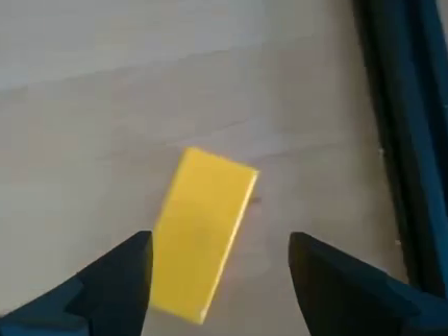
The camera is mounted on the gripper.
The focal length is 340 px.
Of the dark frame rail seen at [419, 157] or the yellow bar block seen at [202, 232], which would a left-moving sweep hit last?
the yellow bar block
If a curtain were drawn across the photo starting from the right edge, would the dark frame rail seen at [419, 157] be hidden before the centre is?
yes
